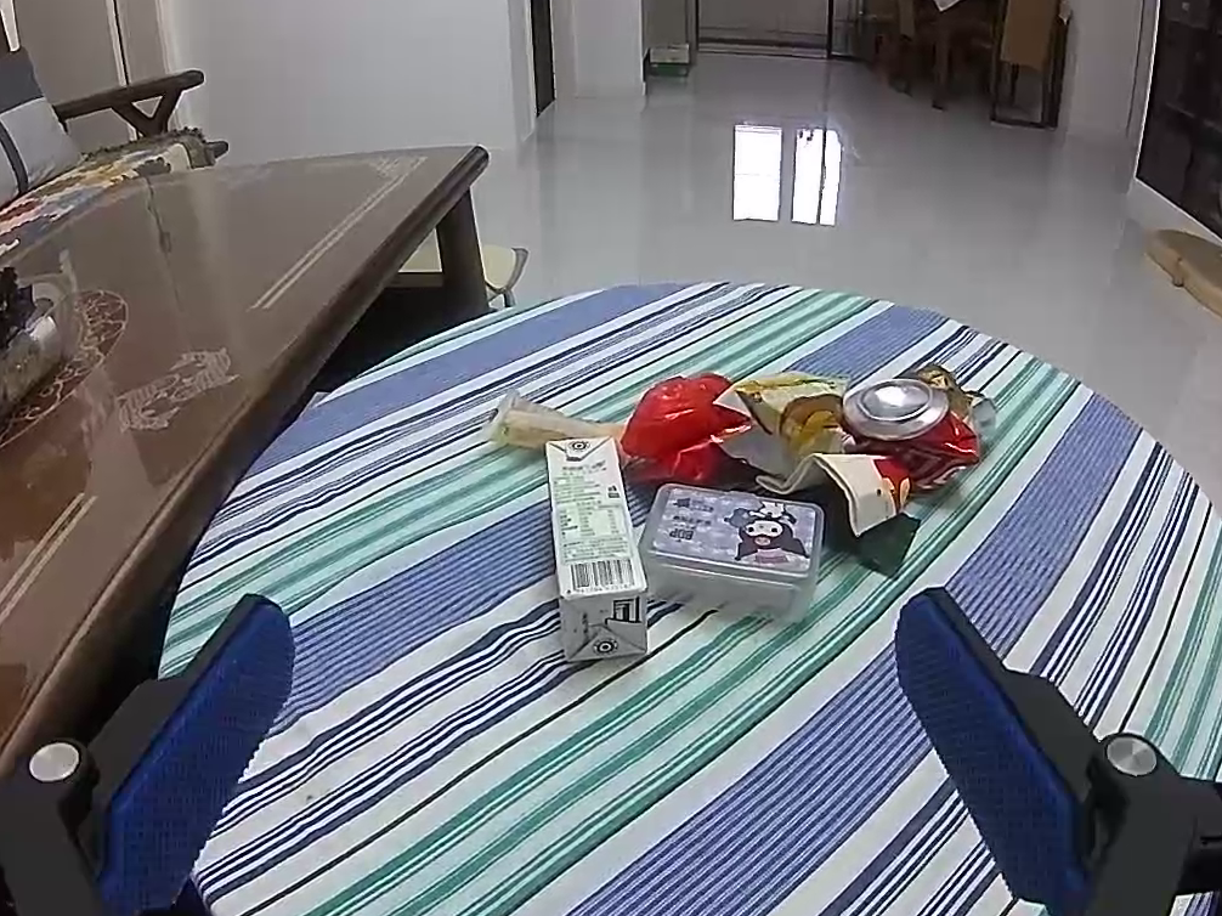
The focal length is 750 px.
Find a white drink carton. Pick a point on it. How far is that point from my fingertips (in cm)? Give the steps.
Where the fingertips would meet: pixel (593, 594), depth ≈ 13.1 cm
White drink carton: pixel (594, 547), depth ≈ 36.3 cm
Forward = object depth − fingertip depth = 36.3 − 13.1 = 23.2 cm
Right of the fingertips ≈ 0.0 cm
Down from the fingertips ≈ 3.7 cm
Distance = √(forward² + right² + down²) = √(23.2² + 0.0² + 3.7²) = 23.5 cm
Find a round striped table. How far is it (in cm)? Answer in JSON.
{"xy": [719, 863], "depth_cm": 25.9}
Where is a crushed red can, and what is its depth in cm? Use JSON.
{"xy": [903, 416], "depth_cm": 41.7}
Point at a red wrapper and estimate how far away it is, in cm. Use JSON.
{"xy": [679, 422], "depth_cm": 44.3}
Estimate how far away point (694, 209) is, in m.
2.244
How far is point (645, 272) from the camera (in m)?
1.834
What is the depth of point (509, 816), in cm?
28.1
